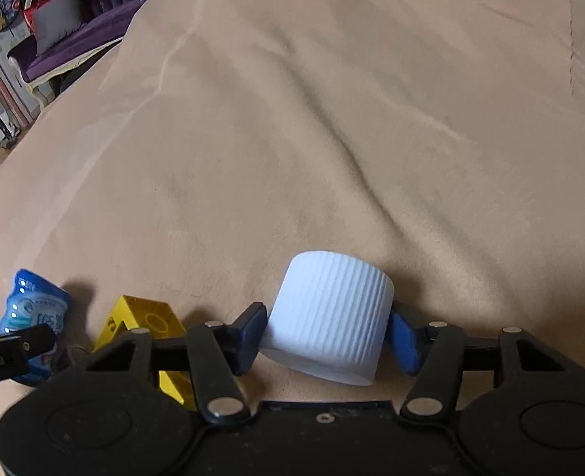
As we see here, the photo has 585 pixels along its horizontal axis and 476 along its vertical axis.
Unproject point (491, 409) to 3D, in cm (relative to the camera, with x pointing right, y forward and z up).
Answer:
(3.6, 4.9, -3.2)

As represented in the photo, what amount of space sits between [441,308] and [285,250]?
8.7cm

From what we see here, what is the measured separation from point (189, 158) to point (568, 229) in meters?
0.271

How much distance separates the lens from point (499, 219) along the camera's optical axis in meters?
0.168

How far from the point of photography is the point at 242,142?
0.242 meters

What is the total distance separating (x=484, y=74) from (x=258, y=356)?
299mm

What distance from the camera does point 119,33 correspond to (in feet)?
3.842

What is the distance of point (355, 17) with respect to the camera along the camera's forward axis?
30.4 centimetres

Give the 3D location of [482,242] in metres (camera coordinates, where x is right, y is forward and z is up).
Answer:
(0.102, 0.162, -0.003)

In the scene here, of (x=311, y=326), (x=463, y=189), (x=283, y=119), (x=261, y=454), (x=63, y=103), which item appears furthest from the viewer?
(x=63, y=103)

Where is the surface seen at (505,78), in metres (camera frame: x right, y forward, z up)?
(0.195, 0.245, 0.148)

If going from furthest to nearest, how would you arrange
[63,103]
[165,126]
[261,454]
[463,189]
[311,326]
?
[63,103] → [165,126] → [463,189] → [311,326] → [261,454]

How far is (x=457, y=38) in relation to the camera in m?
0.279

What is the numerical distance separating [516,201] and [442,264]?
70 millimetres

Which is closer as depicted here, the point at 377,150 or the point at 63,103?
the point at 377,150

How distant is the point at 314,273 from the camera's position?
0.120 metres

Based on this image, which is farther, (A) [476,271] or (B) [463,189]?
(B) [463,189]

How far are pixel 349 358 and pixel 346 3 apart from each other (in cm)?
36.8

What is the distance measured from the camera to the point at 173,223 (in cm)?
21.9

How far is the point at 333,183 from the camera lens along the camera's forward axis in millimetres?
197

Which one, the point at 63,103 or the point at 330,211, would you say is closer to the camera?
the point at 330,211

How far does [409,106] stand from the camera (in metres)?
0.231

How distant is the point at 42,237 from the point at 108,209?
0.346ft
